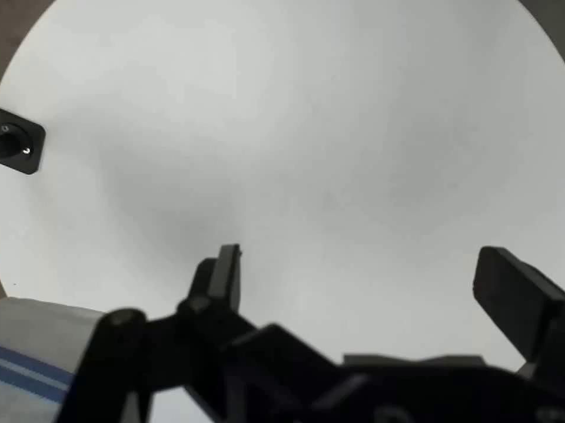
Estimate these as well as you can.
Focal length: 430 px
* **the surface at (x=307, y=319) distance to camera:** 0.691 metres
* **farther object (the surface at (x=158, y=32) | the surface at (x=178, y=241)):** the surface at (x=178, y=241)
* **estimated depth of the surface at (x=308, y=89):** 0.568 metres
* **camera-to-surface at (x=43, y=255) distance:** 0.686 metres
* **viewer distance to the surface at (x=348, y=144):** 0.589 metres
